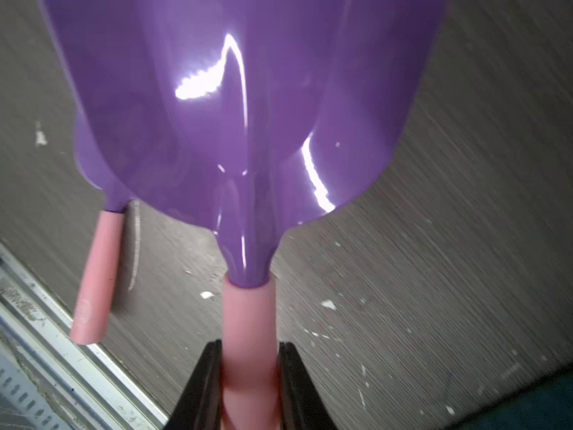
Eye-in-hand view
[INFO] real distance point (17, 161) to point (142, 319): 17.1 cm
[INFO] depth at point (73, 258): 19.8 cm
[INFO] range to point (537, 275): 20.7 cm
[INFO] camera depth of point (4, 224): 19.0 cm
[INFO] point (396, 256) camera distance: 20.3 cm
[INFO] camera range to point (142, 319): 20.9 cm
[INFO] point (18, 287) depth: 19.9 cm
